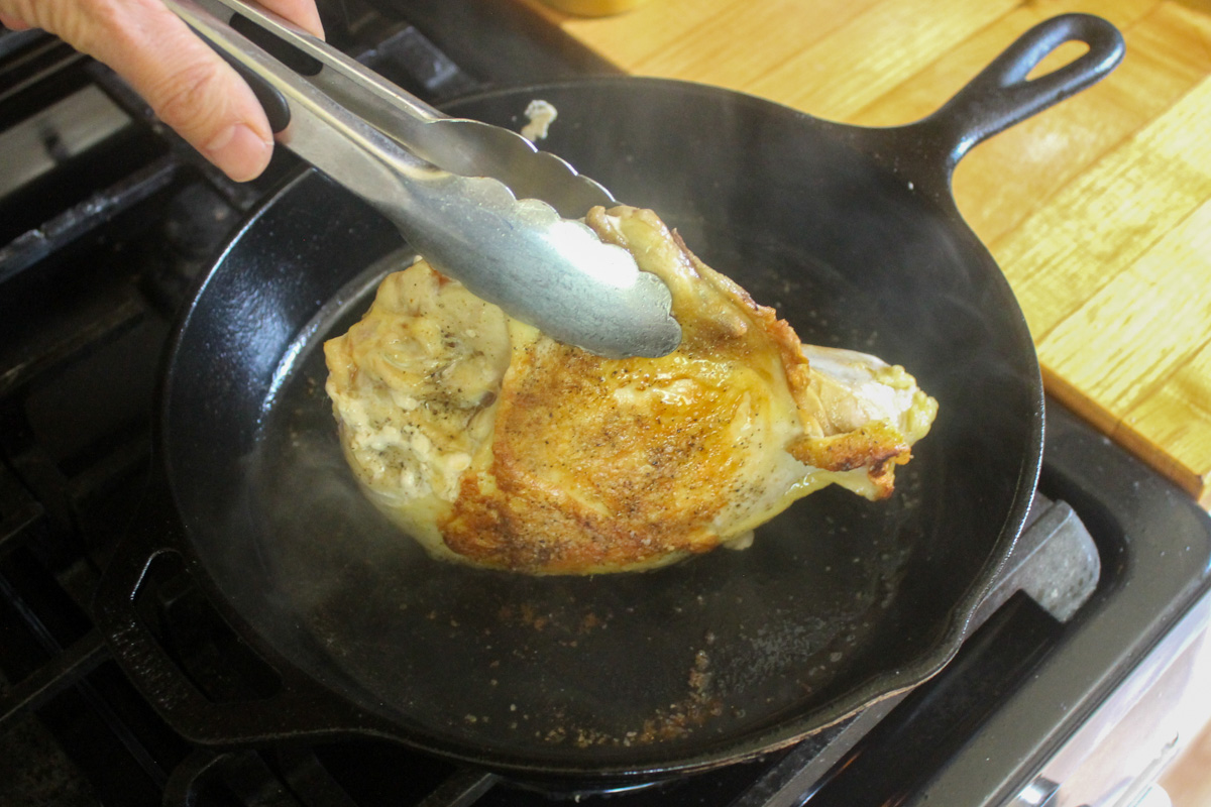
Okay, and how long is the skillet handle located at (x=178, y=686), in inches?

Roughly 3.9 in.

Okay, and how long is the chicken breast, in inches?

Roughly 7.8 in.

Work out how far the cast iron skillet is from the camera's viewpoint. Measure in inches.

About 17.7 in from the camera.

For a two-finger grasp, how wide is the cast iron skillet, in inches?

Roughly 10.2 in.

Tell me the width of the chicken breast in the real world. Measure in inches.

That'd be about 4.7 in.

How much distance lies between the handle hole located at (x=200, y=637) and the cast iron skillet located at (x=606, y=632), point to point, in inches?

roughly 5.7 in

